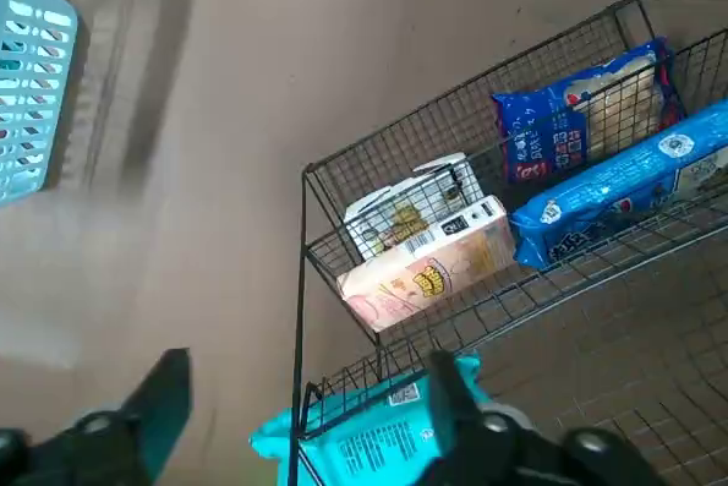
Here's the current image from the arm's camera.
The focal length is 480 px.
Current distance from fingertips to the cream pack located at [428, 267]? Measure in centimeters. Digits only.
Answer:
26.3
What is the depth gap between the gripper fingertips and the teal bag located at [361, 437], along the approach direction only? Measure in centimeters. Digits only.
Answer:
6.3
How much should the hand move in the plane normal to the approach direction to point right at the teal bag located at [361, 437]? Measure in centimeters. Digits only. Count left and down as positive.
Answer:
-1.9, 7.0
